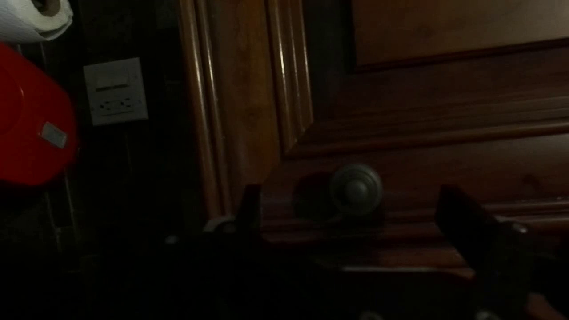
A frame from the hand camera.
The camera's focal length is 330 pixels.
[request] Which should you avoid if you want the smaller object, the wall switch plate located at (x=113, y=78) or the round dark metal knob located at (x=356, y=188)?
[A] the round dark metal knob
[B] the wall switch plate
[reply] B
[request] When sorting by increasing size, is it an error if the wall switch plate located at (x=113, y=78) comes earlier than the round dark metal knob?
[A] no
[B] yes
[reply] B
